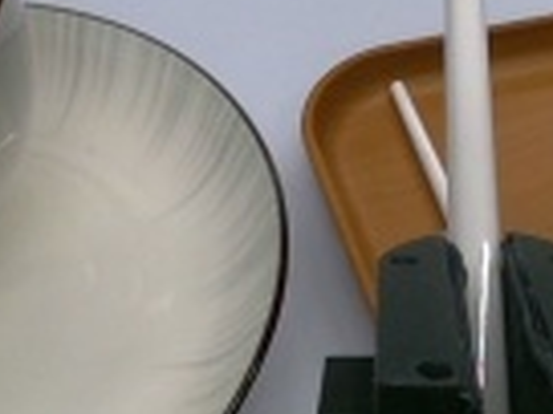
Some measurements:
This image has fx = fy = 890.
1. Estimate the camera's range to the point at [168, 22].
Approximately 11.4 in.
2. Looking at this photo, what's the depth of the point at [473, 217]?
I'd say 4.9 in.
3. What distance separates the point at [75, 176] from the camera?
That's 9.2 in.
